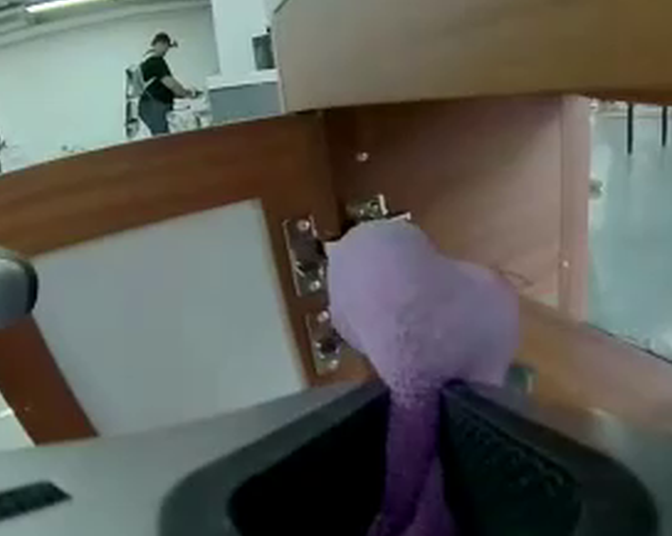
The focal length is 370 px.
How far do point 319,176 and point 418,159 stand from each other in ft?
0.337

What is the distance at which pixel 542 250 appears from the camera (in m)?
0.419

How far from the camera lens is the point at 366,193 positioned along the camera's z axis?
0.304 m

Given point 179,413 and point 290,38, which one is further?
point 179,413

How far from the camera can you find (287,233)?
26.8 centimetres

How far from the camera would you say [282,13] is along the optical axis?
21.0 cm

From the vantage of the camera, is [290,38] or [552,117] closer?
[290,38]

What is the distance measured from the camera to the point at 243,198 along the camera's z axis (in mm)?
249

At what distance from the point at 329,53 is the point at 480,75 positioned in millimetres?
105

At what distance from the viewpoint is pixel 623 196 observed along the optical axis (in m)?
1.002

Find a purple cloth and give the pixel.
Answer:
(413,309)

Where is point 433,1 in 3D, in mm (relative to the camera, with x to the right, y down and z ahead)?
(24, -74, 85)

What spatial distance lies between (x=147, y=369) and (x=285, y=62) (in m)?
0.236

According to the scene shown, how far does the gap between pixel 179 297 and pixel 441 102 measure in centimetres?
26.5

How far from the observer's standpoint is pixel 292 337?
11.92 inches

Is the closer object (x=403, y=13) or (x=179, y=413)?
(x=403, y=13)

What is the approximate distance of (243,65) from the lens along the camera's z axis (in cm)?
276.7

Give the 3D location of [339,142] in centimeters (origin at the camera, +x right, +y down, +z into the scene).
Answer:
(0.1, -9.7, 28.1)
